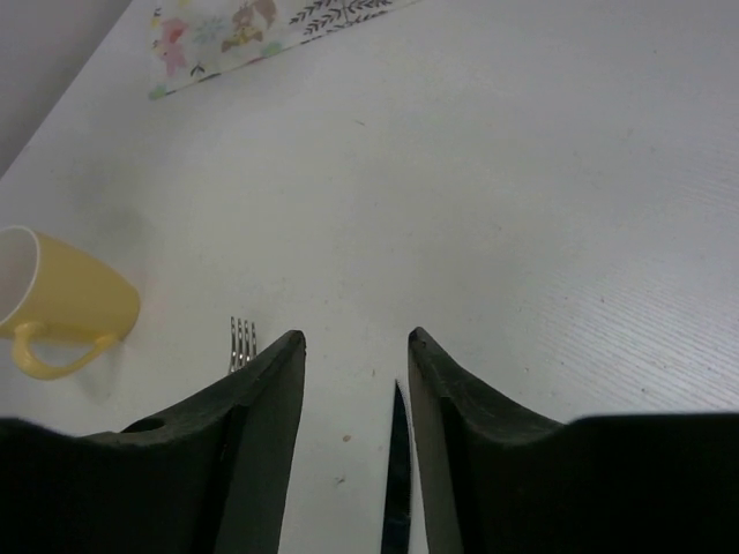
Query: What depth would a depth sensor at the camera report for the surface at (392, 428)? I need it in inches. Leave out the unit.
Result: 11.6
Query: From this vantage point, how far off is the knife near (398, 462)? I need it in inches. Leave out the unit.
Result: 11.3
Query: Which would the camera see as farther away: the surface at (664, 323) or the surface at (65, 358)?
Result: surface at (65, 358)
